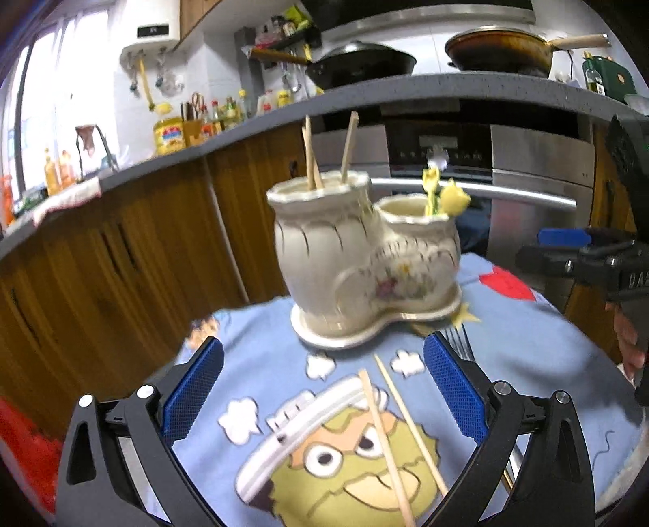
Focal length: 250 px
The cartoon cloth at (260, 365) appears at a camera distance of 227 mm.
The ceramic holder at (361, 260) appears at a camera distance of 184 mm.
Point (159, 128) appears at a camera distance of 874 mm.
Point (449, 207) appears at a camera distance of 184 mm.
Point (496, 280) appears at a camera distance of 277 mm.
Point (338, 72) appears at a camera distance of 544 mm.
